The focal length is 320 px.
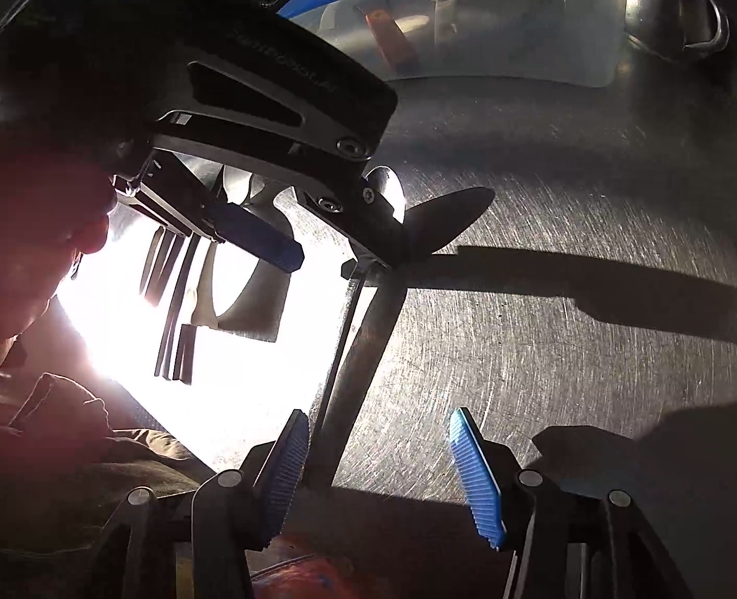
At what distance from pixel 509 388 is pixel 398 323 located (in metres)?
0.075

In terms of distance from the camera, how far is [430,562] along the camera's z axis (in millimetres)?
137

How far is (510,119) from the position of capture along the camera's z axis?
0.673ft

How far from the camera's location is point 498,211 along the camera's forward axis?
0.190 metres

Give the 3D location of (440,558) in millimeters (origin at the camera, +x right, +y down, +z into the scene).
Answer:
(41, 146, 136)

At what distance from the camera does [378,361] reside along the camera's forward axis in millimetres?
189

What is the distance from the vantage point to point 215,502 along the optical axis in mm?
62

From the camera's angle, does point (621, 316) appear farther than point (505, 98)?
No

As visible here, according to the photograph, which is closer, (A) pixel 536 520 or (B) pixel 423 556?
(A) pixel 536 520

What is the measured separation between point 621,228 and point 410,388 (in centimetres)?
17.0

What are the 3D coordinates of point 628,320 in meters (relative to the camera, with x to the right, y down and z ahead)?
(0.146, 0.007, 0.137)

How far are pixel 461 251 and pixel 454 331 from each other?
0.163ft

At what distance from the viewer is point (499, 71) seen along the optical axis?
0.213m

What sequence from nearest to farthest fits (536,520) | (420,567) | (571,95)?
(536,520), (420,567), (571,95)

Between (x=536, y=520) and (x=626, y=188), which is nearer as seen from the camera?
(x=536, y=520)

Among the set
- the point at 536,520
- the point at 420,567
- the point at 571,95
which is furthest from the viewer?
the point at 571,95

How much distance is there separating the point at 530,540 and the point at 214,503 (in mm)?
77

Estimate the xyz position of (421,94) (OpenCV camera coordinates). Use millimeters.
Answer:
(47, -186, 245)

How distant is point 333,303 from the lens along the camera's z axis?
20.9 centimetres

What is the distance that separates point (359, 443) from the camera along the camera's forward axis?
17.9 centimetres

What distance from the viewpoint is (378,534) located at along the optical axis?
0.156 m

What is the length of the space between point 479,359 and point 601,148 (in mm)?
182

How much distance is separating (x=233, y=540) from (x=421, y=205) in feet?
0.677
